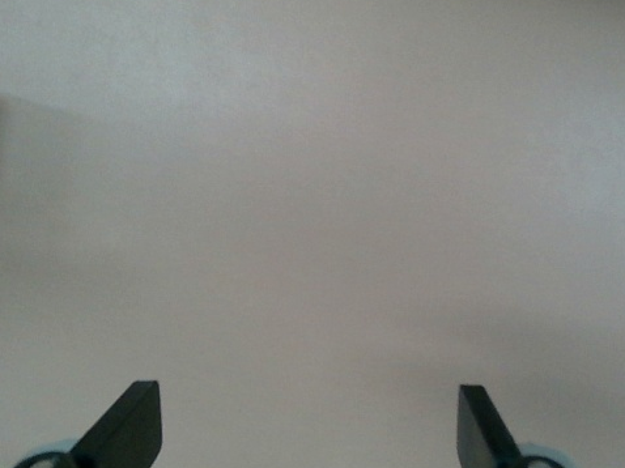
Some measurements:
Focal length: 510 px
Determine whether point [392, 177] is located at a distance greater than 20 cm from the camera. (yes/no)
yes
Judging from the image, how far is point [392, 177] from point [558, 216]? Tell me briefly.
It comes to 19 cm.
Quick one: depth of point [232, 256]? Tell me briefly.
Approximately 60 cm.
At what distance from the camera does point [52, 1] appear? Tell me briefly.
It's roughly 58 cm from the lens.
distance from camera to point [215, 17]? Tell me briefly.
56 cm or so.
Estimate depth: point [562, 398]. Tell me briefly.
Roughly 58 cm from the viewpoint.
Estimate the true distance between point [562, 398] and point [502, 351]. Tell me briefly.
Around 9 cm, point to point.
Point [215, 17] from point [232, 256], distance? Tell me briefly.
approx 27 cm
